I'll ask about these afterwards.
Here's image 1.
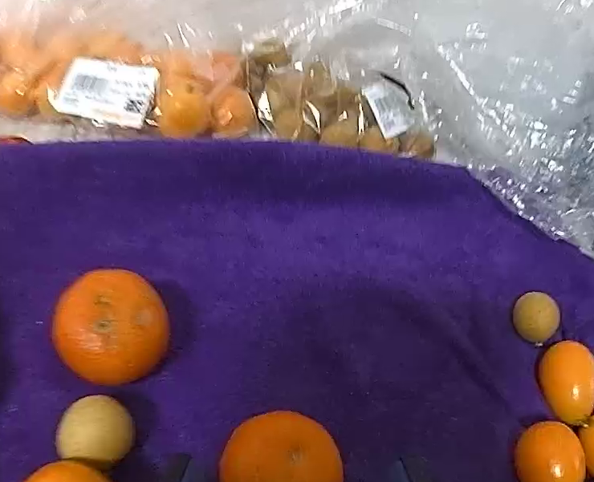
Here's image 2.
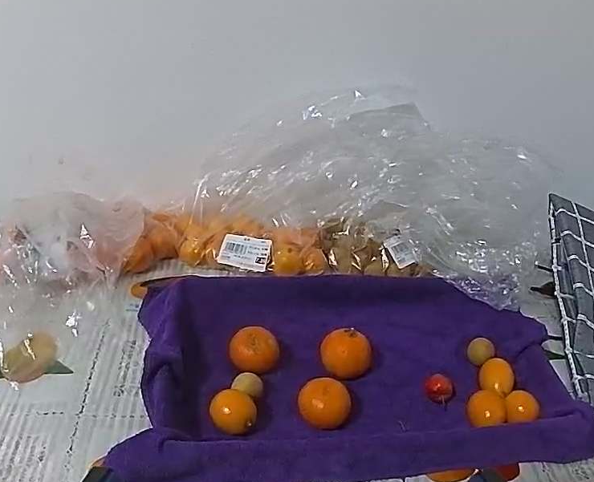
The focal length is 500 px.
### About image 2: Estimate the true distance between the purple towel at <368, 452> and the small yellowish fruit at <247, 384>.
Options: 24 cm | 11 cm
11 cm

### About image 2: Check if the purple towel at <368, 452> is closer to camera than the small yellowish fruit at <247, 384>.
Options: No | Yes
Yes

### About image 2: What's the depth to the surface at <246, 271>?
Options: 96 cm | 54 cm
54 cm

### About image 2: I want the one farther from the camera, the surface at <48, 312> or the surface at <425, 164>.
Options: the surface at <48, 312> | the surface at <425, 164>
the surface at <425, 164>

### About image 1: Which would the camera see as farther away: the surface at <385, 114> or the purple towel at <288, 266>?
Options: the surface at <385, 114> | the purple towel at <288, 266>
the surface at <385, 114>

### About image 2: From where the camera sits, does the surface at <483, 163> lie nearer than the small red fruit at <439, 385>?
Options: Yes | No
No

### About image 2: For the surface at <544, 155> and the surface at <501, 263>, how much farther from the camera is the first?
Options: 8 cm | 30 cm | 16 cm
16 cm

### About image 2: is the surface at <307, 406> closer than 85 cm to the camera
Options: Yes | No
Yes

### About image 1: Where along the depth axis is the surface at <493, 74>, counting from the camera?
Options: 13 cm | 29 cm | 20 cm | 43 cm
29 cm

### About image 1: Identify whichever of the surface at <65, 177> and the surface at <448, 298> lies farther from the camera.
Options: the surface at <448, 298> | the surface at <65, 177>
the surface at <448, 298>

